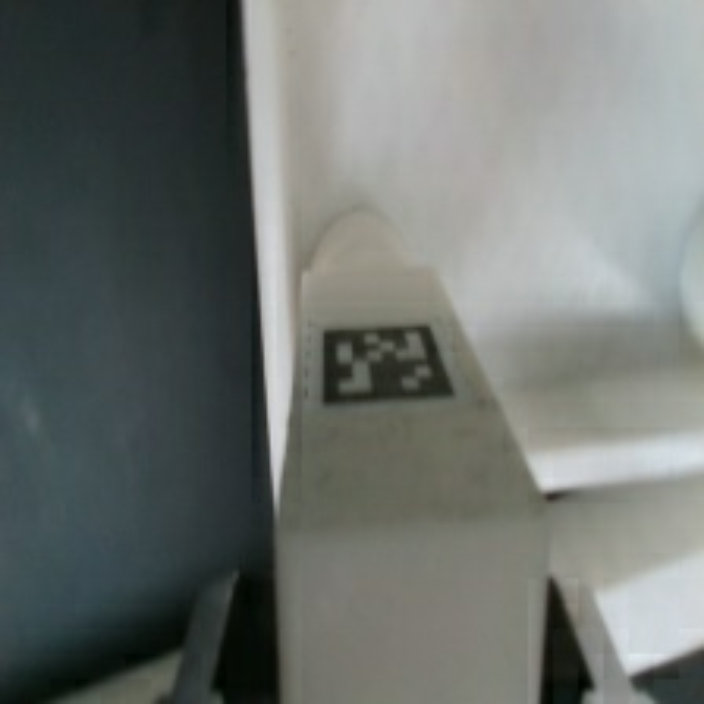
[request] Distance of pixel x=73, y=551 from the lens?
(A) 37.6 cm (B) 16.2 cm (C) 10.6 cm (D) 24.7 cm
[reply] (B)
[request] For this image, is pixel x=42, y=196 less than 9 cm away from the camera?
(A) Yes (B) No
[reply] (B)
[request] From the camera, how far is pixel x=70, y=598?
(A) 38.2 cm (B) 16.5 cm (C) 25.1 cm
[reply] (B)
